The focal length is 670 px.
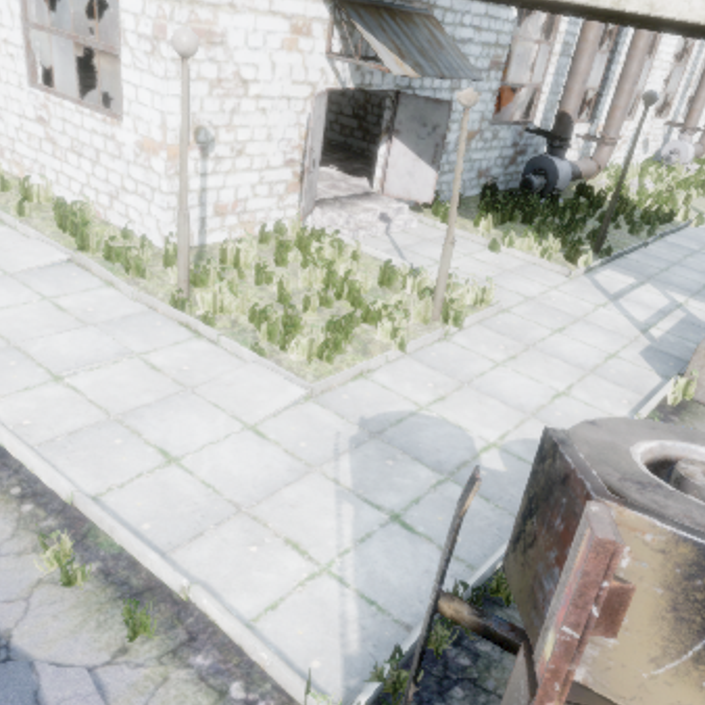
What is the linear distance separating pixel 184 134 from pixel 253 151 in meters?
3.60

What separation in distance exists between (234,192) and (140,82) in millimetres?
2282

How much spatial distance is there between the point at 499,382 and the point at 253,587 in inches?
200

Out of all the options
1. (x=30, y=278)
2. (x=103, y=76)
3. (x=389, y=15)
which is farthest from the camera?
(x=103, y=76)

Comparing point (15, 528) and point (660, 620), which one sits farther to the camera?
point (15, 528)

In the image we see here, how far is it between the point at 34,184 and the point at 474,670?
1178 cm

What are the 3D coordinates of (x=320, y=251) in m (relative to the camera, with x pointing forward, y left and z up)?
(11.60, 0.53, 1.65)

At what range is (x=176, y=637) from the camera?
15.5 feet

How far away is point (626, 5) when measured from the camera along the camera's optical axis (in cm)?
878

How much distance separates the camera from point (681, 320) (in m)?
12.7

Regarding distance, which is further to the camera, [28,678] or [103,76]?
[103,76]

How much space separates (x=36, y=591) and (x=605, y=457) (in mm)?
4349

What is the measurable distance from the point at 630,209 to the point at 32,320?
681 inches

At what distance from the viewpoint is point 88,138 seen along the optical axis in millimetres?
12301

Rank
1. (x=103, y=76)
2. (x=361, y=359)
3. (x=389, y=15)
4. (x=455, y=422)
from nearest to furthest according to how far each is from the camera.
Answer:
(x=455, y=422)
(x=361, y=359)
(x=389, y=15)
(x=103, y=76)

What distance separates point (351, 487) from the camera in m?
6.63

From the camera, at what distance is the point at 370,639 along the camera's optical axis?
4.94m

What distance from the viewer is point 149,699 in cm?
424

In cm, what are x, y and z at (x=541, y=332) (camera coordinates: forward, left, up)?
(1106, -313, 28)

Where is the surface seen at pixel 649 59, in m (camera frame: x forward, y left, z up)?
(26.10, -11.10, 10.73)

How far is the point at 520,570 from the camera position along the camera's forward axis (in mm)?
2658

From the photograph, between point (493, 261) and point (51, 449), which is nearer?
point (51, 449)

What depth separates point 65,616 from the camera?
15.6 ft
